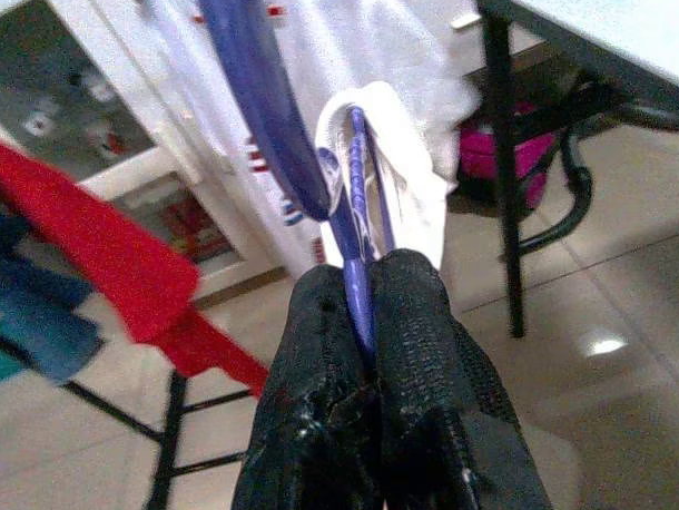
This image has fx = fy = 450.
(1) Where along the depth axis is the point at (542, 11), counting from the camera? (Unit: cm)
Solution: About 31.1 centimetres.
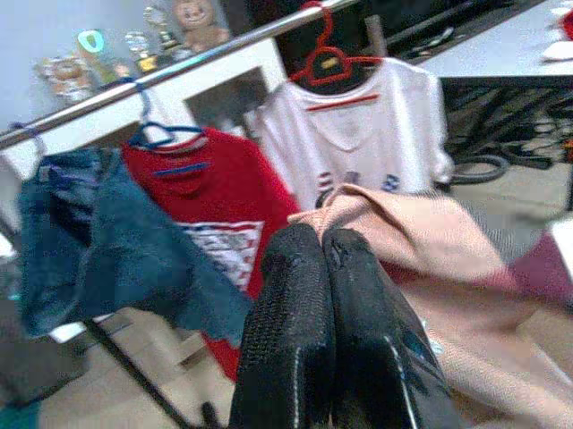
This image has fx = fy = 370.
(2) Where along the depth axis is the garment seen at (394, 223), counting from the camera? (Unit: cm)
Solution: About 11.1 centimetres.
